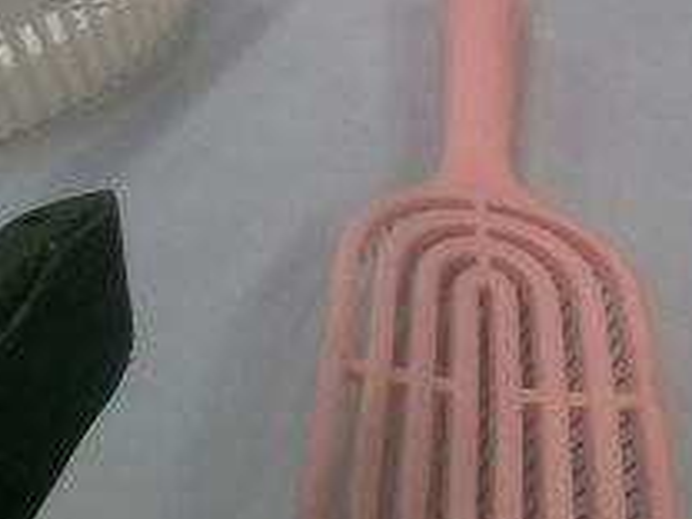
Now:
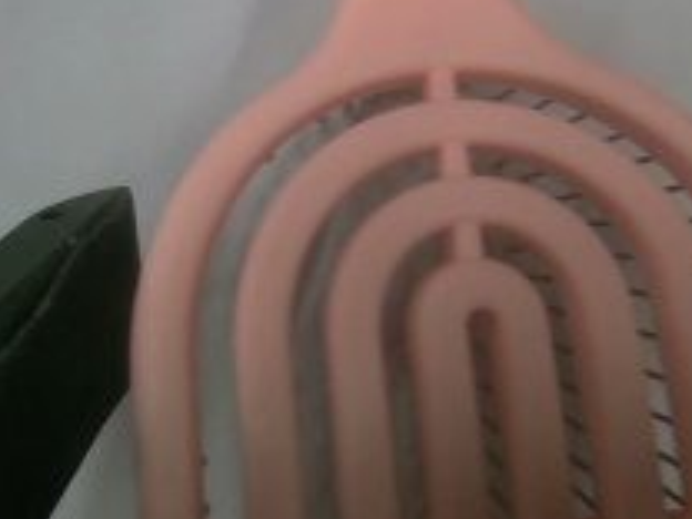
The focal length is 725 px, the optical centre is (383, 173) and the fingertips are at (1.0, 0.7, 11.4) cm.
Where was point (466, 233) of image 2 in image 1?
[483, 257]
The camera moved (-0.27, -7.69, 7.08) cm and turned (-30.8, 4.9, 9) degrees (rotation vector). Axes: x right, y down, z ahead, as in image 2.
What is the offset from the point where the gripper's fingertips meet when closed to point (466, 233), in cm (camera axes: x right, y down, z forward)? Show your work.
Match in image 1: (483, 257)
Lens distortion: small
Without the rotation = (483, 257) rotated by (30.8, -4.9, -9) degrees = (405, -164)
Disparity in y = -164 − 233 = -397 px
Pixels from centre = -164 − 173 = -337 px
Depth = (focal length × move down − pixels from centre × move ahead) / disparity = (725 × (-7.69) − (-337) × 7.08) / (-397) = (-5575.25 − (-2385.96)) / (-397) = -3189.29 / (-397) = 8.0 cm
Right of the camera = (x − centre x) × depth / focal length = (466 − 383) × 8.0 / 725 = 0.9 cm
Down from the camera = (y − centre y) × depth / focal length = (233 − 173) × 8.0 / 725 = 0.7 cm
From the fingertips = (right, down, depth) − fingertips = (0.9, 0.7, 8.0) − (1.0, 0.7, 11.4) = (-0.1, 0.0, -3.4) cm
Would the fingertips close on that exact spot? maybe
